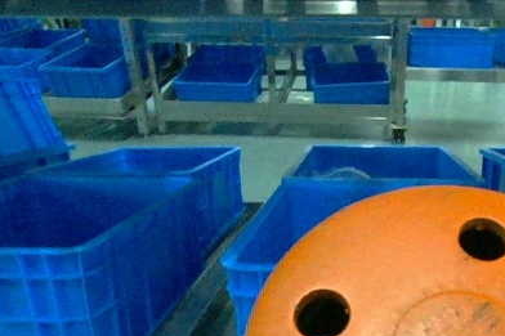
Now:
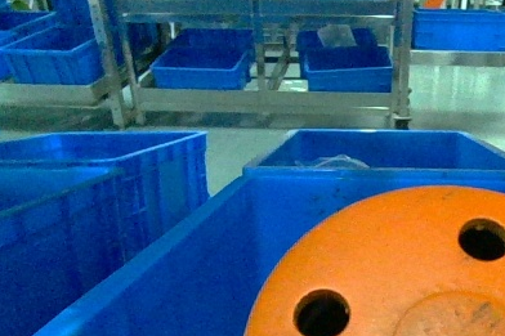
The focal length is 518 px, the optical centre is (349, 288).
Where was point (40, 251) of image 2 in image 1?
[162, 233]
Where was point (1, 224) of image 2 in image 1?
[149, 215]
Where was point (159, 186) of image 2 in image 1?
[212, 190]
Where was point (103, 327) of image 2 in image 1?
[243, 261]
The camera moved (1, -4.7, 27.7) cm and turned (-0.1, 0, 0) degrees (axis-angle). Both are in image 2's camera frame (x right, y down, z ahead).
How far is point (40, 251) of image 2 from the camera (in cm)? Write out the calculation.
Match in image 1: (162, 233)
Lens distortion: small
With the camera's turn undone = (162, 233) rotated by (0.1, 0, 0) degrees = (162, 232)
Parallax in x = 162 - 40 = 122 px
Pixels from centre = 162 - 349 = -187 px
Depth = (focal length × move right - pixels from centre × move ahead) / parallax = (518 × 1 - (-187) × 27.7) / 122 = (518 - (-5179.9)) / 122 = 5697.9 / 122 = 46.7 cm
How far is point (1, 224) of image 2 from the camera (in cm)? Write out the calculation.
Match in image 1: (149, 215)
Lens distortion: small
With the camera's turn undone = (149, 215) rotated by (0.1, 0, 0) degrees = (149, 214)
Parallax in x = 149 - 1 = 148 px
Pixels from centre = 149 - 349 = -200 px
Depth = (focal length × move right - pixels from centre × move ahead) / parallax = (518 × 1 - (-200) × 27.7) / 148 = (518 - (-5540)) / 148 = 6058 / 148 = 40.9 cm
